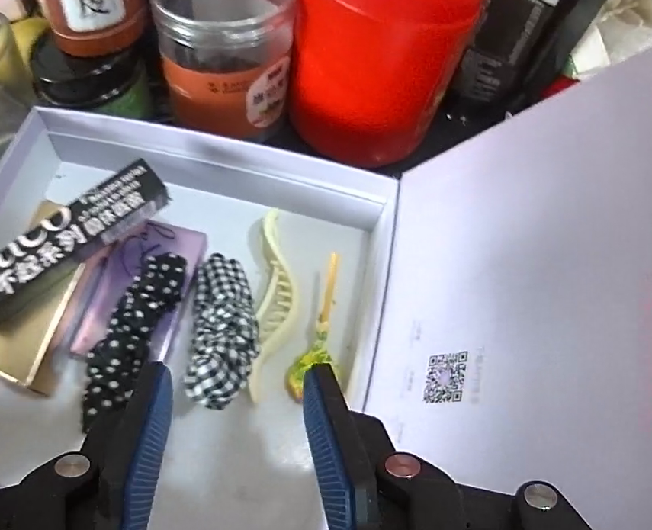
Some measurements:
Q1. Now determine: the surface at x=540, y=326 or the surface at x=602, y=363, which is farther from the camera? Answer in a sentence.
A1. It would be the surface at x=540, y=326.

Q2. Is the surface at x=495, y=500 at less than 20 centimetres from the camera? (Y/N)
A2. Y.

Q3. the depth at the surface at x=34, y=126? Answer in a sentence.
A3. The camera is 23.6 centimetres from the surface at x=34, y=126.

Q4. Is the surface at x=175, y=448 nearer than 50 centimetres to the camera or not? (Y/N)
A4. Y.

